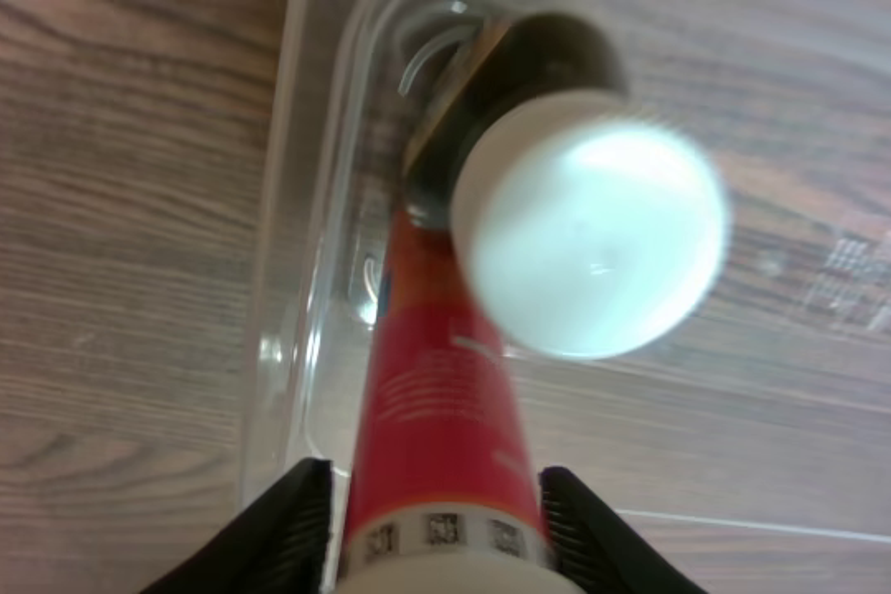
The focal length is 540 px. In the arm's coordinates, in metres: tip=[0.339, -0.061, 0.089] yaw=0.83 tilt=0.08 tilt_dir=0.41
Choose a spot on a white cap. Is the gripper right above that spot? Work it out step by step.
White cap: at (589, 205)
Going straight down, the gripper lands at: (410, 259)
Offset right in the picture ≈ 0.014 m
Offset up in the picture ≈ 0.057 m
Picture right, in the arm's axes = (cos(yaw), sin(yaw)) = (cos(0.83), sin(0.83)) = (0.675, 0.738)
Picture up, in the arm's axes = (-sin(yaw), cos(yaw)) = (-0.738, 0.675)
Move = offset right · picture right + offset up · picture up = 0.014 · (0.675, 0.738) + 0.057 · (-0.738, 0.675) = (-0.033, 0.049) m
Target = tip + move = (0.339, -0.061) + (-0.033, 0.049) = (0.306, -0.012) m
Length of the move = √((-0.033)² + 0.049²) = 0.059 m
Lined up (within 0.02 m)? 0.059 ≥ 0.02, so no
